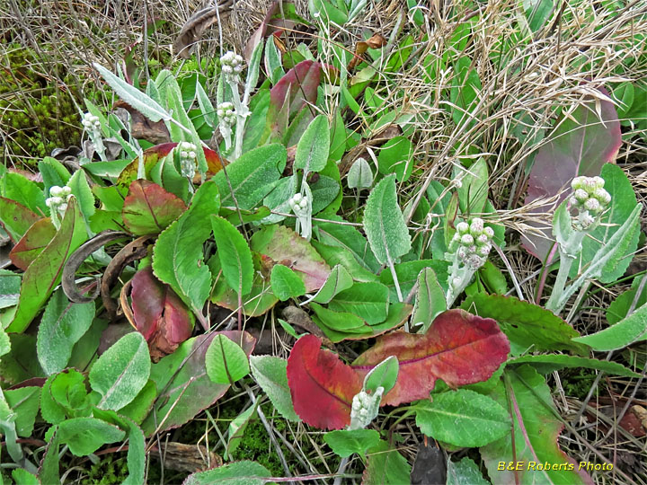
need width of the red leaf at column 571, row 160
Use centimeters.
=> roughly 2.9 centimeters
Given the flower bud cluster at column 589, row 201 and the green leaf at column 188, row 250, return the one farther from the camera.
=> the green leaf
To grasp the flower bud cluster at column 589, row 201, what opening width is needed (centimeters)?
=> roughly 1.9 centimeters
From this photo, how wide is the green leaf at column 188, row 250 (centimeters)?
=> roughly 2.0 centimeters
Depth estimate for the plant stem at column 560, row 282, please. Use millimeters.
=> roughly 314 millimeters
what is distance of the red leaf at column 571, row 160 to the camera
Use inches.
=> roughly 14.4 inches
